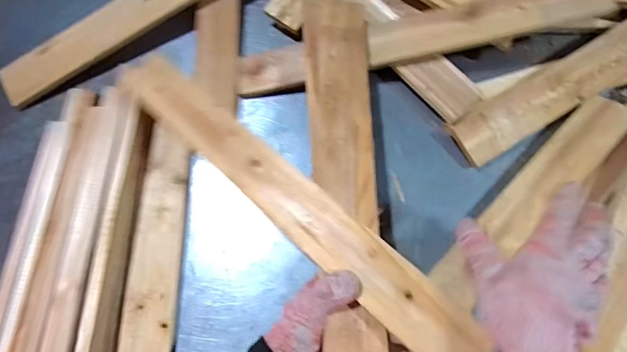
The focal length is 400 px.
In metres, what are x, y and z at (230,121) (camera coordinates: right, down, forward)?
(-0.092, -0.061, 0.448)

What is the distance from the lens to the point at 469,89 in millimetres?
525

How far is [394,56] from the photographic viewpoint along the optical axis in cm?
53.1

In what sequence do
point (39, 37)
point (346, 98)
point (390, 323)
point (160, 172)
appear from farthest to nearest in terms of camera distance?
1. point (39, 37)
2. point (160, 172)
3. point (346, 98)
4. point (390, 323)

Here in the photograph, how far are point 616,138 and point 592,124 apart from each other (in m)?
0.03

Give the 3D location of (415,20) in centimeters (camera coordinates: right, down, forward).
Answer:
(14.2, -21.6, 54.0)

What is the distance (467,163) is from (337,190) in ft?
0.68

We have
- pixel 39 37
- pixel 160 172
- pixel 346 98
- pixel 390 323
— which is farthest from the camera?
pixel 39 37

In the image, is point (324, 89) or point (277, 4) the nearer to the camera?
point (324, 89)

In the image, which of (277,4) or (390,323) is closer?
(390,323)

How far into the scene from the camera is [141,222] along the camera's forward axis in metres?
0.52

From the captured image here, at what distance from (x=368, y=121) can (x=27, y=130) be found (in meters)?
0.48

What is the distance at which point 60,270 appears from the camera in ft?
1.52

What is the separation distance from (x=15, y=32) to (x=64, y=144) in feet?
1.00

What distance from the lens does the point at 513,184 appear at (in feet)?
1.66

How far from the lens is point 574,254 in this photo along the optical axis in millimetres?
337

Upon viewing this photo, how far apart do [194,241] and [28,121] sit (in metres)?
0.31

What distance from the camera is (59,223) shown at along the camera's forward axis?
47.7cm

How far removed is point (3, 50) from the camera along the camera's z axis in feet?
2.11

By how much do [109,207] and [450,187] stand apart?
0.42 m

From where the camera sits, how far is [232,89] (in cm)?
56.4

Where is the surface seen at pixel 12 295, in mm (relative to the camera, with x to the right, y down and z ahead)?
(-332, 131, 456)

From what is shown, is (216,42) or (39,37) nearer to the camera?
(216,42)
